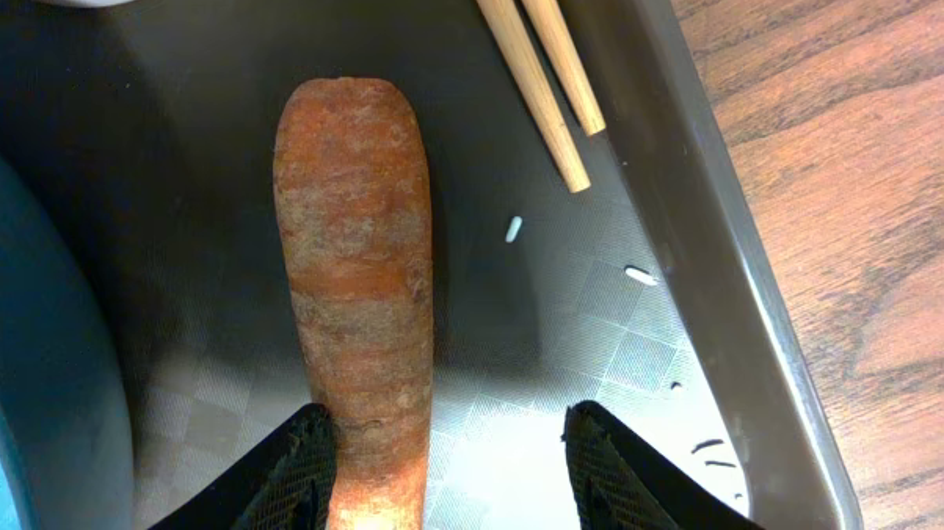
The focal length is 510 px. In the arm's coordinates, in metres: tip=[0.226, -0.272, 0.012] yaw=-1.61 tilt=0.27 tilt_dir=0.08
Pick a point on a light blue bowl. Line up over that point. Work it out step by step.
Light blue bowl: pixel (36, 430)
Spot straight below the gripper: (445, 382)
Offset right in the picture ≈ -0.057 m
Offset up in the picture ≈ 0.012 m (as if seen from straight overhead; perspective puts the point's pixel below the landing spot)
Picture right, in the arm's axes = (cos(yaw), sin(yaw)) = (cos(-1.61), sin(-1.61)) = (-0.039, -0.999)
Picture up, in the arm's axes = (-sin(yaw), cos(yaw)) = (0.999, -0.039)
Move = offset right * picture right + offset up * picture up = -0.057 * (-0.039, -0.999) + 0.012 * (0.999, -0.039) = (0.014, 0.056) m
Goal = tip + move = (0.226, -0.272) + (0.014, 0.056) = (0.240, -0.216) m
Length of the move = sqrt(0.014^2 + 0.056^2) = 0.058 m
Lined up before moving (within 0.02 m)? 0.058 >= 0.02, so no
